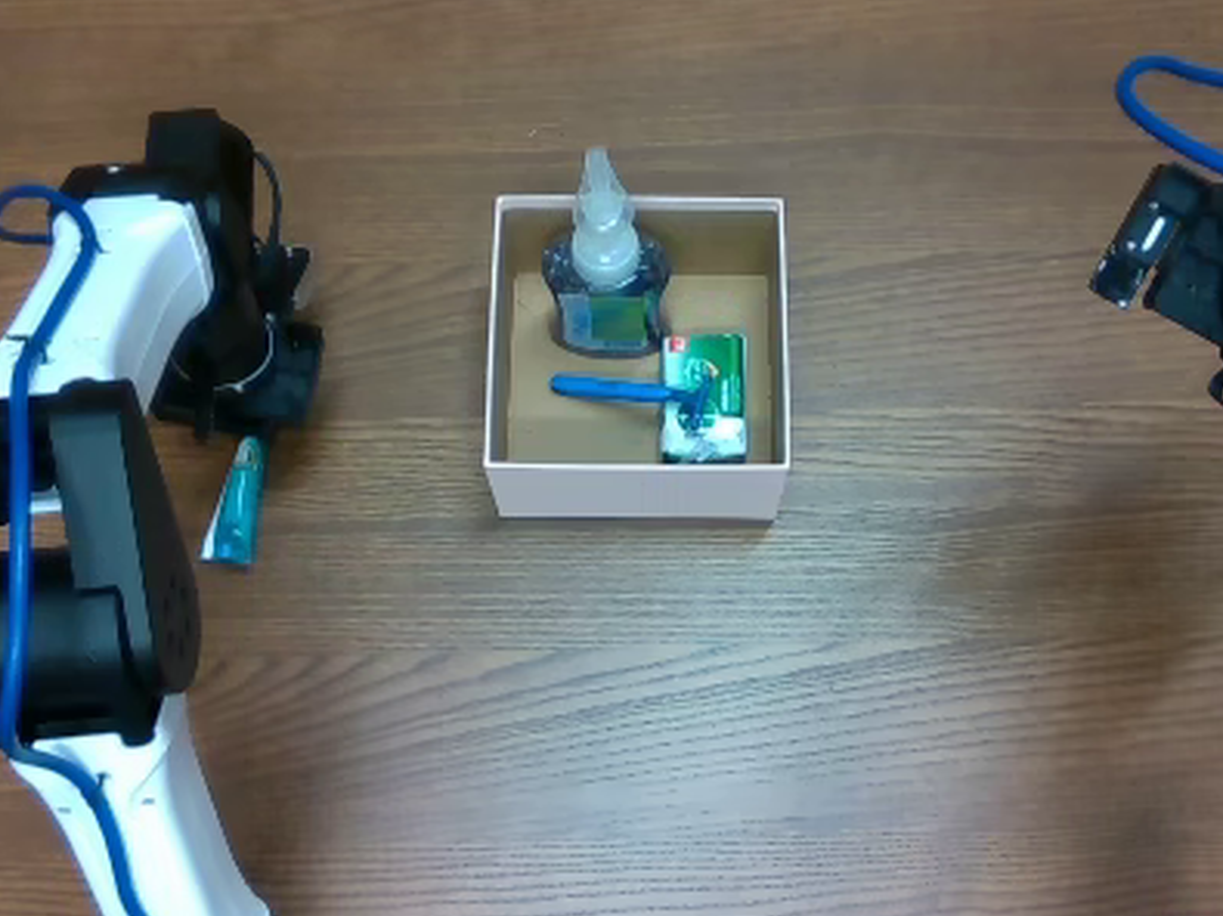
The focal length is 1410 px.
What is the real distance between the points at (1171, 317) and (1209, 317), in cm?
1.7
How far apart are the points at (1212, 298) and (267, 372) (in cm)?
52.4
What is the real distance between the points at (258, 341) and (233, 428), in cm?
7.5
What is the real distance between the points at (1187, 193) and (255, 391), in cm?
52.7
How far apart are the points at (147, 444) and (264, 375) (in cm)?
31.5
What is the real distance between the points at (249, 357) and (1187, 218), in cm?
50.7
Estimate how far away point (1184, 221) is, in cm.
66.0
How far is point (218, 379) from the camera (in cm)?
81.7
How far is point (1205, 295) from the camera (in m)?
0.65
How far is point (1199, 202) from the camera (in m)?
0.65
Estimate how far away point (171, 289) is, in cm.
64.7
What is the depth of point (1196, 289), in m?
0.65
